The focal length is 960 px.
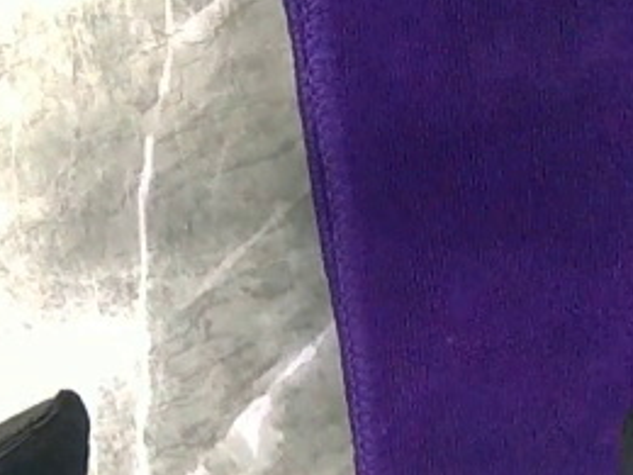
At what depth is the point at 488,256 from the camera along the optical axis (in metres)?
0.223

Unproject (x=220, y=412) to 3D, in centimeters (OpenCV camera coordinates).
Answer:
(-2.3, 4.3, 23.2)

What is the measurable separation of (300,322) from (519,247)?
0.055m

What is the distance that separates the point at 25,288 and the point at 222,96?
0.205 ft

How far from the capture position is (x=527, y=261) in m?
0.224

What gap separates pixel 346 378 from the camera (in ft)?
0.744

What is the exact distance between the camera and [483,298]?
0.225 meters

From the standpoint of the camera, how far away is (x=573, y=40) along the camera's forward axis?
21.3cm

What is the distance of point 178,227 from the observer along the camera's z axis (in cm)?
22.0

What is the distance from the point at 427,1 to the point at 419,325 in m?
0.074

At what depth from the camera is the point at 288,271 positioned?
225 mm

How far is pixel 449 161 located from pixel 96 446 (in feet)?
0.355

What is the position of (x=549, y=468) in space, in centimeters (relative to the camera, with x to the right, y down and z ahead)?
(6.0, 6.0, 23.9)

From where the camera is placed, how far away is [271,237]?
22.3cm

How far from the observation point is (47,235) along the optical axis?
0.218m

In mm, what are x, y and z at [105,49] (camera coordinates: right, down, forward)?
(-44, -39, 210)

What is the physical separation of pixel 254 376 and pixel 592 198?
0.091 m

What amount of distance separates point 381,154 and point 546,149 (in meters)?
0.039
